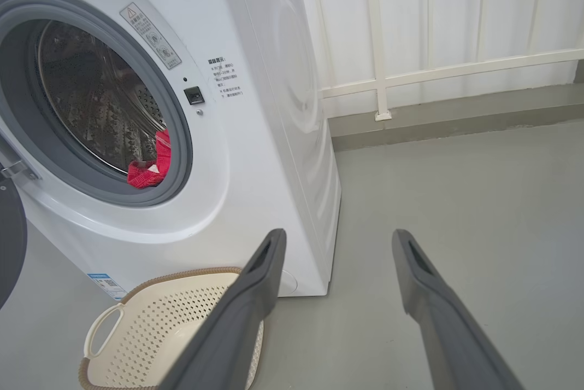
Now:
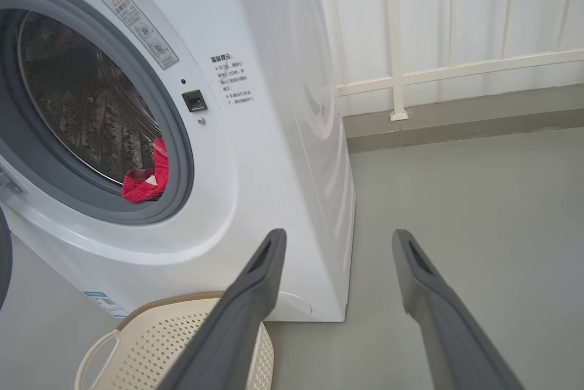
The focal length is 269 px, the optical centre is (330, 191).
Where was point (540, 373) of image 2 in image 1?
[495, 334]
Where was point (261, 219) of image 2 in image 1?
[252, 202]
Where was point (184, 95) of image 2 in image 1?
[185, 91]
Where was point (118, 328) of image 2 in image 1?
[122, 302]
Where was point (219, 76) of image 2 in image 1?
[215, 74]
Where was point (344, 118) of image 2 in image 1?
[331, 118]
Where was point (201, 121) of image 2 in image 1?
[200, 112]
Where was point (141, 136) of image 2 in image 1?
[140, 133]
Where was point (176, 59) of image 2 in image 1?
[179, 61]
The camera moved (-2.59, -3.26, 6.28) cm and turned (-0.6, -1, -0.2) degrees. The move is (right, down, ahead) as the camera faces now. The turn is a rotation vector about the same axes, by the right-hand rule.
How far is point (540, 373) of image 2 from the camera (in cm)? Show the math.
Match in image 1: (495, 334)
Lens distortion: too large to triangulate
Depth: about 38.9 cm
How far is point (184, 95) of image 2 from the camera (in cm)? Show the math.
Match in image 1: (185, 91)
Lens distortion: small
Without the rotation = (185, 91) rotated by (0.6, 1, 0.2) degrees = (191, 88)
Parallax in x = 191 - 184 = 7 px, too small to triangulate
Depth: about 29.2 cm
